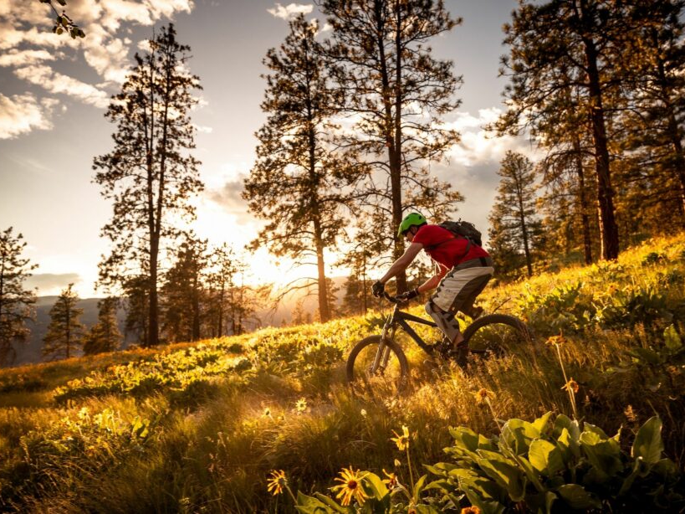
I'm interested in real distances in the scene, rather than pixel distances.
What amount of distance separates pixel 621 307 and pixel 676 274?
2023mm

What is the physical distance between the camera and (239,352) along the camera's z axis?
1102 cm

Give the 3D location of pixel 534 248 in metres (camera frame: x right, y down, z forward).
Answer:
(18.02, -0.81, 30.72)

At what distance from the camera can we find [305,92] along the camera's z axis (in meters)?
17.5

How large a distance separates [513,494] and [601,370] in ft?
6.79

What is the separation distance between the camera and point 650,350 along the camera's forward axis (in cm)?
232

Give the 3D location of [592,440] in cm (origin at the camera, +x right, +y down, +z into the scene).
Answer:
(105, 77, 135)

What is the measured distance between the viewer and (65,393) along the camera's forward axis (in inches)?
337

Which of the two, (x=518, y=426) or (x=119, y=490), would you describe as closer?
(x=518, y=426)

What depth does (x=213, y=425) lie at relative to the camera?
416 cm

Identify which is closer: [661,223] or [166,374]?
[166,374]

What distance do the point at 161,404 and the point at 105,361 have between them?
974 cm

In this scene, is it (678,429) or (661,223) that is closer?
(678,429)

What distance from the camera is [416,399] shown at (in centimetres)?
344

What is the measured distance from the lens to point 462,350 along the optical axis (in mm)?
4191

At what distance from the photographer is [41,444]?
14.8 feet

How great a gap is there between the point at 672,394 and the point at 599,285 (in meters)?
4.62

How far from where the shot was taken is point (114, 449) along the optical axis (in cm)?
372

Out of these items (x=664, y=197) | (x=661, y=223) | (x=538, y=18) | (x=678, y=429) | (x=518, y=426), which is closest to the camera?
(x=518, y=426)

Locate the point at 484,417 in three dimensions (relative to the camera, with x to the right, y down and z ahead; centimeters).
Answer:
(123, 137, 284)

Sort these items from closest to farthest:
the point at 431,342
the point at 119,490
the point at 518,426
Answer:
1. the point at 518,426
2. the point at 119,490
3. the point at 431,342

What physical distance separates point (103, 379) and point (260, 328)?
857 cm

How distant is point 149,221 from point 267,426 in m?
17.3
